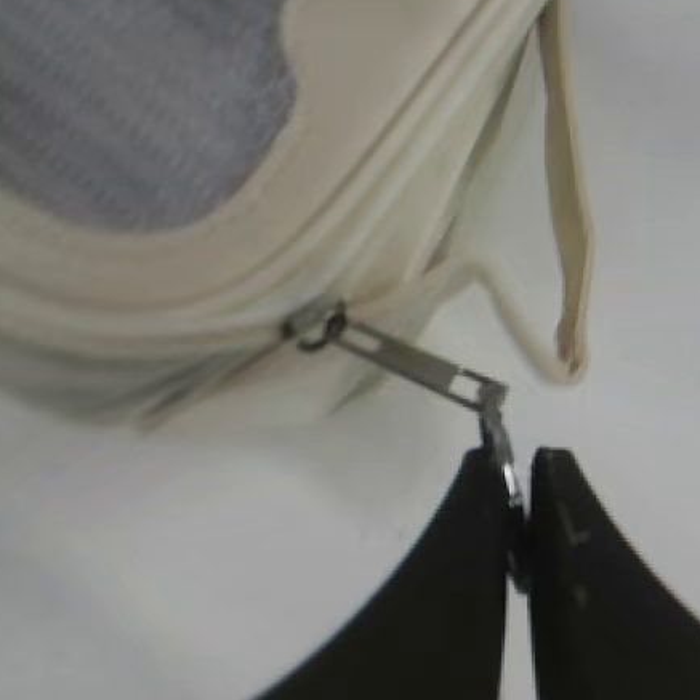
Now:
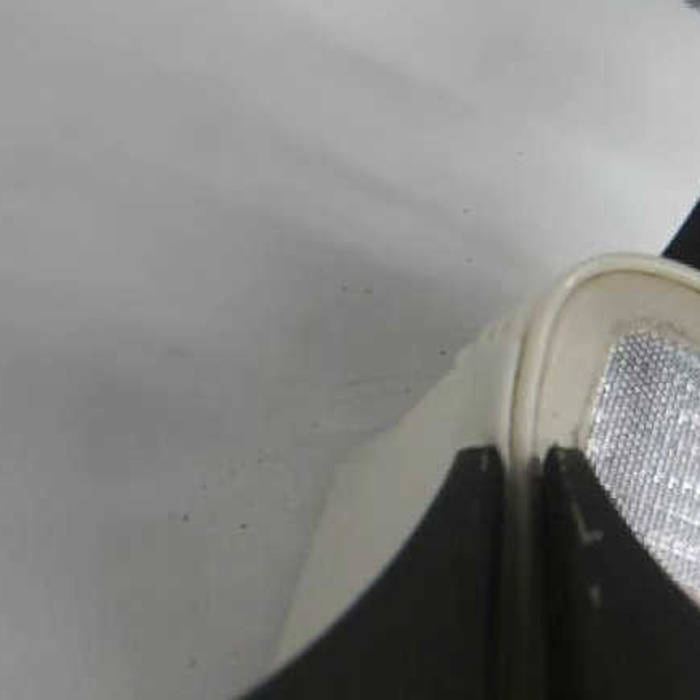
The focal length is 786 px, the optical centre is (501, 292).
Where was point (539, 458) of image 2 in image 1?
moved
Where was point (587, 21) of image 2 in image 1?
out of view
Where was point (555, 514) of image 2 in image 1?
on the gripper
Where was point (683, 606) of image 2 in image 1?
on the gripper
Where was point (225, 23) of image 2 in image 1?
out of view
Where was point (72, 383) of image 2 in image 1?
out of view
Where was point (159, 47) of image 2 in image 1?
out of view
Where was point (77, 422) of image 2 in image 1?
out of view
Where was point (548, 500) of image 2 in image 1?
on the gripper
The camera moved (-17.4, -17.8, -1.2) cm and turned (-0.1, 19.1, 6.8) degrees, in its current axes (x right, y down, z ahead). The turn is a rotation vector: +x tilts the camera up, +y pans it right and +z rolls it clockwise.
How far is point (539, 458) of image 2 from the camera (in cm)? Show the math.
Same point in image 1: it moved, so can't triangulate
Estimated depth ≈ 12.0 cm
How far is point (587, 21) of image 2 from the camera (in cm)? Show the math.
Same point in image 1: out of view, so can't triangulate
Estimated depth ≈ 33.6 cm
